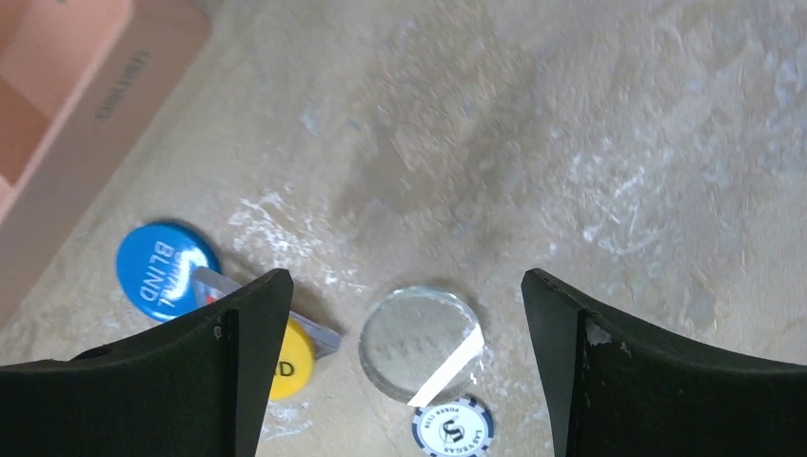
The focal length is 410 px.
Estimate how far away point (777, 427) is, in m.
0.051
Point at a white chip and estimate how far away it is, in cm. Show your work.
Pixel: (452, 428)
Endpoints: (412, 426), (493, 426)
Apparent size = 493 − 412 = 81 px
Real size ≈ 4.0 cm
Distance = focal length × real size ÷ apparent size = 410 × 4.0 ÷ 81 = 20.2 cm
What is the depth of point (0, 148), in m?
0.148
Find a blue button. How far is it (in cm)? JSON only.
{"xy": [160, 268], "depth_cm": 18.9}
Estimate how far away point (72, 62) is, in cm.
16.9
